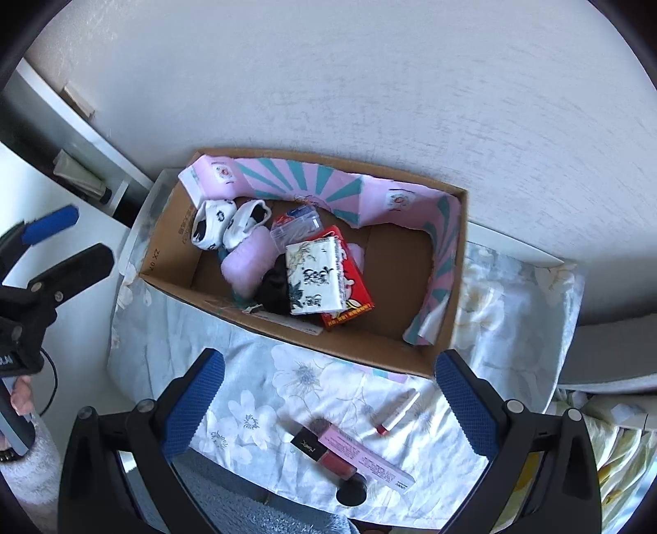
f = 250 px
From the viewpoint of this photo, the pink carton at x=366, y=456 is 0.234 meters away.
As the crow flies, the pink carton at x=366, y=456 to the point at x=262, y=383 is 0.153 meters.
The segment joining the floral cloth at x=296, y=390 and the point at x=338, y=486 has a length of 0.139 meters.
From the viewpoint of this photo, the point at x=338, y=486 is 0.227 meters away.
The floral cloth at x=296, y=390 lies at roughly 0.270 meters from the camera.
